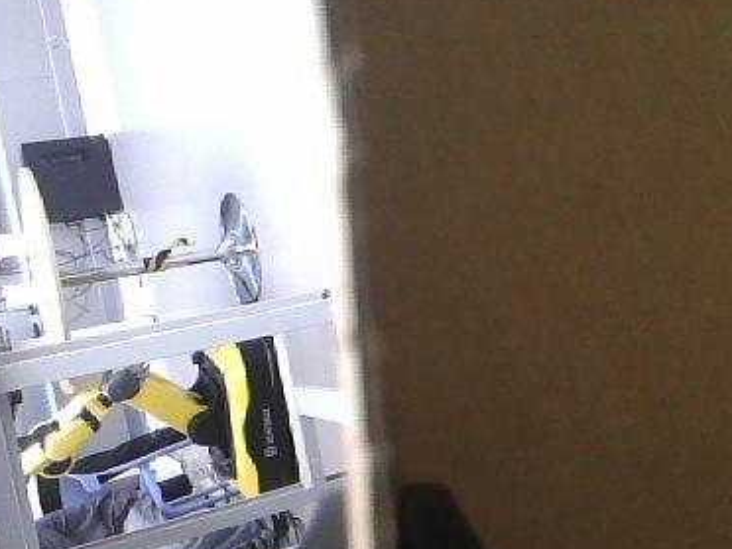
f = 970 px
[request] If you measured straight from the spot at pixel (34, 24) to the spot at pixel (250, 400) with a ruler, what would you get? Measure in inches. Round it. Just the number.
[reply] 120
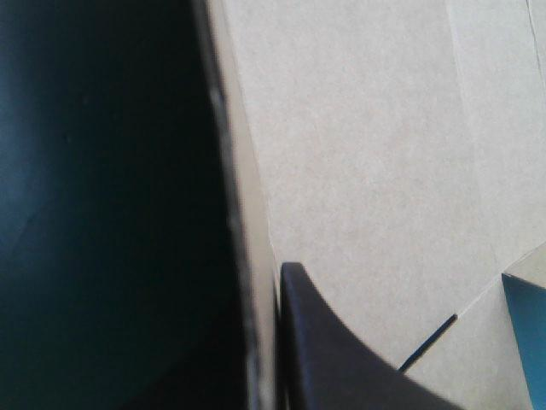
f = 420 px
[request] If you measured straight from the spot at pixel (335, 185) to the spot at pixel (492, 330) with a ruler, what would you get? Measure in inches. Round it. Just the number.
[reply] 6
